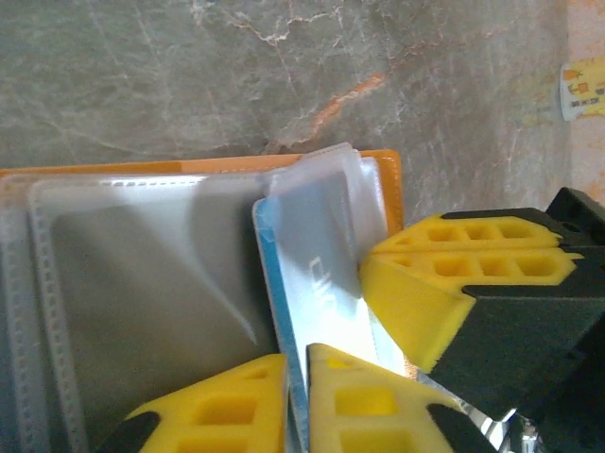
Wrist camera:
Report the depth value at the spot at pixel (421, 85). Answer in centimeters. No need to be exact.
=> I'd say 18 centimeters.
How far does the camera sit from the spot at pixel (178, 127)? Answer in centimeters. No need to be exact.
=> The camera is 9 centimeters from the spot at pixel (178, 127).
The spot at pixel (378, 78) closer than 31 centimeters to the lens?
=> Yes.
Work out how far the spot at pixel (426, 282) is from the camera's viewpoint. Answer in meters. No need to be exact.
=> Roughly 0.11 meters.
